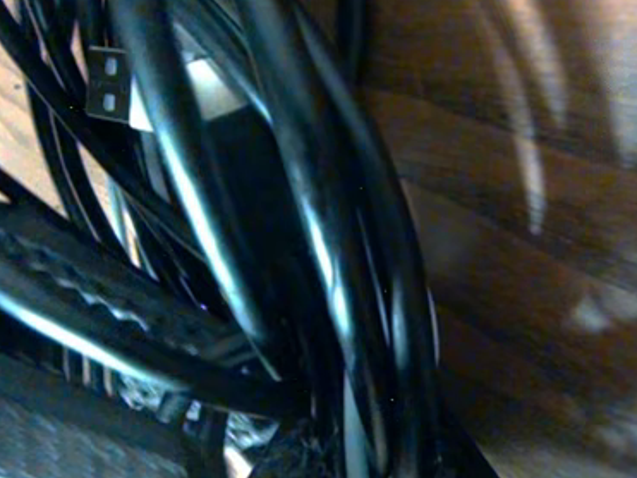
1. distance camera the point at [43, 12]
124mm.
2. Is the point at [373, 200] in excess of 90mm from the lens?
Nope.
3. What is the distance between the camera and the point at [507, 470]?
86mm.
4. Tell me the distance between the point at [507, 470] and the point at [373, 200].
50mm.
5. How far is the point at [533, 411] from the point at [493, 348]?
11mm.
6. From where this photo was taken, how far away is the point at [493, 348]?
79mm.
